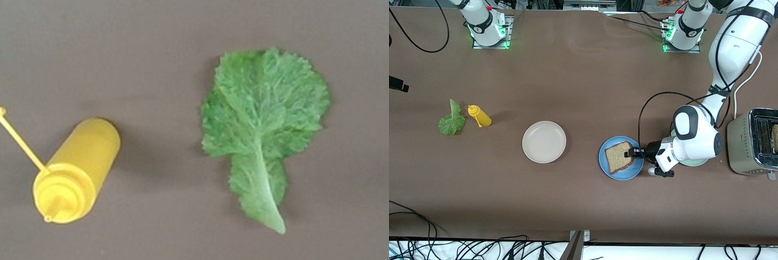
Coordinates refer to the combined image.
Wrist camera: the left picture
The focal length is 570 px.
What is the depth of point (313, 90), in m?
0.53
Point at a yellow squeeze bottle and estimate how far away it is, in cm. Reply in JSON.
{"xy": [76, 171], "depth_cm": 42.6}
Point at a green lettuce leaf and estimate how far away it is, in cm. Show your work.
Position in the image: (263, 125)
Edge pixels: (234, 193), (285, 52)
Apparent size = √((285 - 234)² + (193 - 52)²) = 150 px
Physical size ≈ 14.1 cm
Depth = focal length × physical size / apparent size = 570 × 14.1 / 150 = 53.6 cm
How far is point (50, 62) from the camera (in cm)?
53.7
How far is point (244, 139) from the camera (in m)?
0.53
